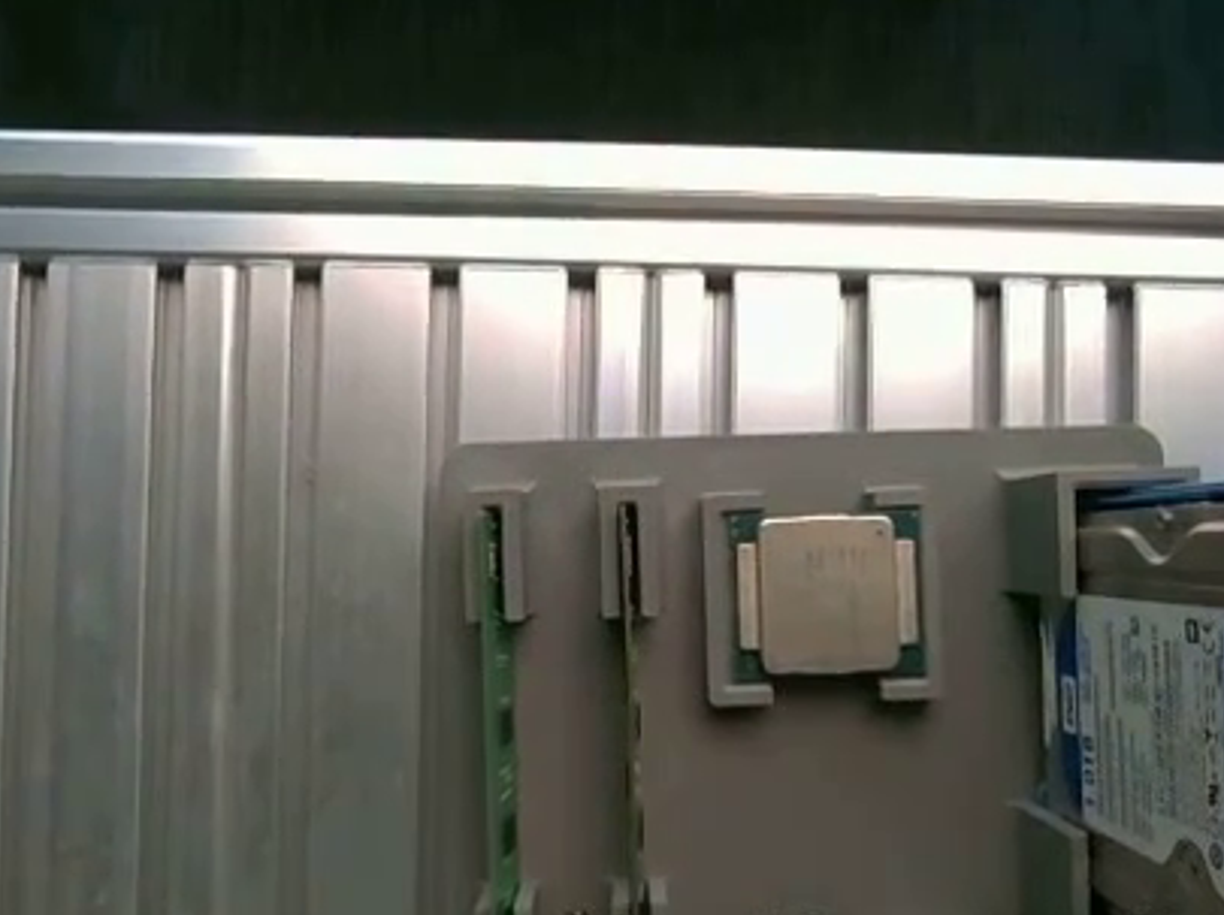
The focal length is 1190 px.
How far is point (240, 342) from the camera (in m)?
0.349
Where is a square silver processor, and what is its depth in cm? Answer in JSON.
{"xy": [829, 569], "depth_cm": 32.4}
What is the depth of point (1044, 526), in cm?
31.3
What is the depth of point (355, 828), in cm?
34.1
